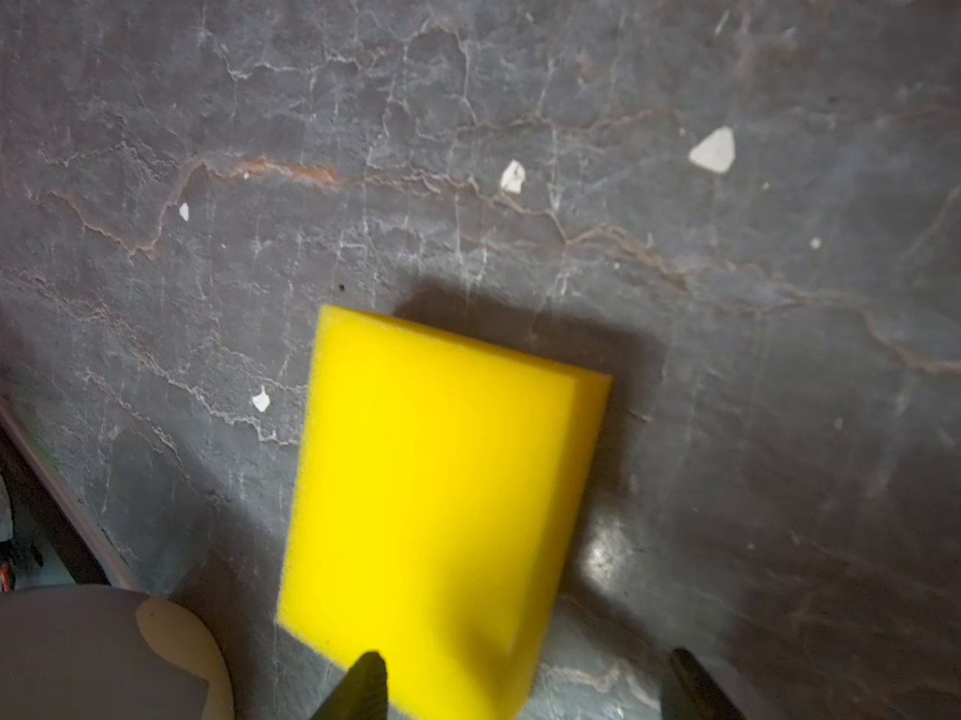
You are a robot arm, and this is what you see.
After mirroring the image horizontally, which of the two has the smaller x coordinate, the yellow sponge @ <433, 496> or the mug @ <28, 695>?
the yellow sponge
Counting pixel columns from the left edge, does the yellow sponge @ <433, 496> sit in a higher-numbered column than the mug @ <28, 695>?
yes
